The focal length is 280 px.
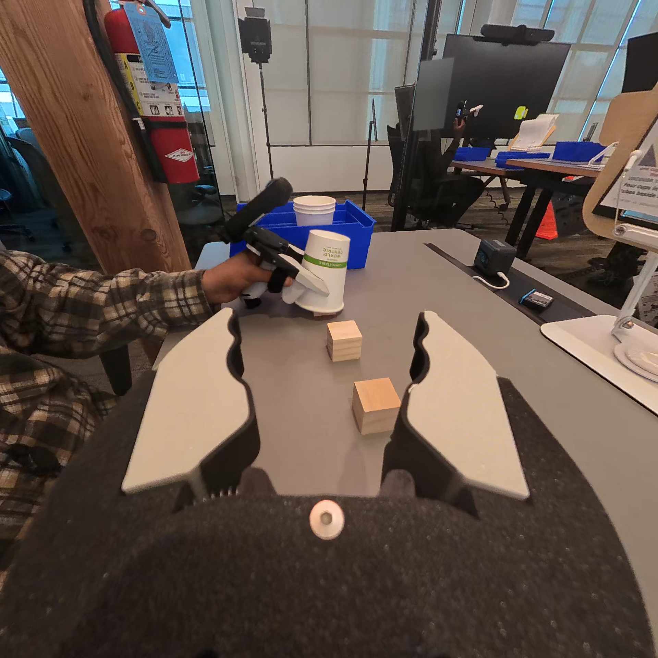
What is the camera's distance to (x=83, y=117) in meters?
0.568

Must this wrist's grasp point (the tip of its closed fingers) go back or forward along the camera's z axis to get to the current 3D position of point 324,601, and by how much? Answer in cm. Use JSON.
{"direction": "back", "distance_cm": 10.3}

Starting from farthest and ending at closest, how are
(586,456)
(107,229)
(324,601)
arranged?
(107,229) → (586,456) → (324,601)

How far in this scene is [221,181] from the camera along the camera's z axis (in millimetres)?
4372

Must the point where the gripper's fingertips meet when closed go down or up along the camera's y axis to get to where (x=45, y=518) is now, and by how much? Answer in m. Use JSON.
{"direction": "down", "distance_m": 0.045}

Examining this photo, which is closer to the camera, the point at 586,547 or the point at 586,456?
the point at 586,547

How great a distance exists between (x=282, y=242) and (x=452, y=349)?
38.9 cm

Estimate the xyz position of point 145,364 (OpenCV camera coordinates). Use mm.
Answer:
(-916, 177, 1381)

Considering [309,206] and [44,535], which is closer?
[44,535]

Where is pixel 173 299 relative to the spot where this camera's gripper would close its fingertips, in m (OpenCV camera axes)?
(-0.223, -0.033, 0.252)

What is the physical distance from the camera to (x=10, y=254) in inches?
13.94

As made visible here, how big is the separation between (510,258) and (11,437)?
78.3cm

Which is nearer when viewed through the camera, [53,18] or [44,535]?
[44,535]

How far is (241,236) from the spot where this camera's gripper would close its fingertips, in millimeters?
325

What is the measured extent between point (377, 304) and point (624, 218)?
33.1cm

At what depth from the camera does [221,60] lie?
143.20 inches

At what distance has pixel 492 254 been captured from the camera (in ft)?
1.842

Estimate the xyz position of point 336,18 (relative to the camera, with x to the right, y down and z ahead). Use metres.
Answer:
(0.106, -4.264, 3.789)

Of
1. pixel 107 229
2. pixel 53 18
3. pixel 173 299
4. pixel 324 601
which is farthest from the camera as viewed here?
pixel 107 229

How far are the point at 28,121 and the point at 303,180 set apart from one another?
15.646 feet

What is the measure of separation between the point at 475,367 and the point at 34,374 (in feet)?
1.489

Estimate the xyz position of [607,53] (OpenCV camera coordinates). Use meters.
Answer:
(4.663, -4.600, 4.618)

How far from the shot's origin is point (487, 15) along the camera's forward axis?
385.3 centimetres

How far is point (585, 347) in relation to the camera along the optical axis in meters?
0.394

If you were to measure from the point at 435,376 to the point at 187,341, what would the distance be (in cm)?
8.6

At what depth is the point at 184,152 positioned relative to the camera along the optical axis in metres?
0.684

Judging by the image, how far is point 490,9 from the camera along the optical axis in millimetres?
3795
